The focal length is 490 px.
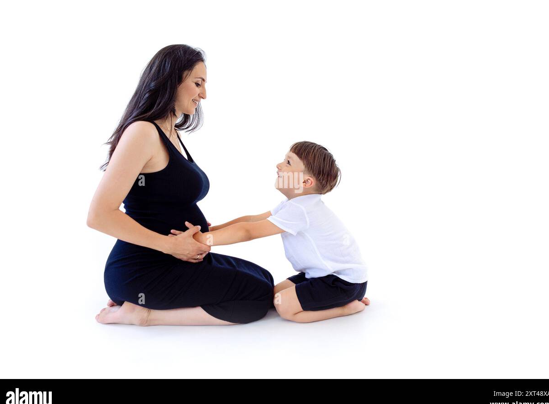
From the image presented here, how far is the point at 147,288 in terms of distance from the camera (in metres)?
2.30

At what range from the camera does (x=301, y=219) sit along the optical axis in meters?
2.39

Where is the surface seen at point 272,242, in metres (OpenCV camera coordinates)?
(-0.02, 0.31, 3.67)

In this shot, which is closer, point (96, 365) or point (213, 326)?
point (96, 365)

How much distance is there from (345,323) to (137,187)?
47.1 inches

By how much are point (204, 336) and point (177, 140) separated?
0.97 metres

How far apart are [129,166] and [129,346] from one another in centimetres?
78

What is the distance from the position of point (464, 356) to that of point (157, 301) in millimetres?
1389

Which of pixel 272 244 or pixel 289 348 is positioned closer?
pixel 289 348

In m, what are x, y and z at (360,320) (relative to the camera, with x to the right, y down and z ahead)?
(0.43, 0.60, 2.47)

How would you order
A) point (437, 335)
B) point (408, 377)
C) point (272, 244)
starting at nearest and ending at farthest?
point (408, 377) → point (437, 335) → point (272, 244)

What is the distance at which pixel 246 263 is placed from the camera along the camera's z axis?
272 cm

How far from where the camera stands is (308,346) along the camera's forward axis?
2.15 metres

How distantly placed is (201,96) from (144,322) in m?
1.14

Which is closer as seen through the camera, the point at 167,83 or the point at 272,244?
the point at 167,83

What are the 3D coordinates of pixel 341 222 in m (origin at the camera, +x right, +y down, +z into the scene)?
(0.34, 0.11, 2.52)

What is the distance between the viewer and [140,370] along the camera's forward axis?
1.93 metres

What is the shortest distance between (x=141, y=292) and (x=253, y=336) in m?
0.57

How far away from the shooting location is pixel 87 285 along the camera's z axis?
9.60 ft

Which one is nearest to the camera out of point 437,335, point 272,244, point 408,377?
point 408,377

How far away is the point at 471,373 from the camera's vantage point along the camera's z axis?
1.91m

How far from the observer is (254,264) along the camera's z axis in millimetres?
2757

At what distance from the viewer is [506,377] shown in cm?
188
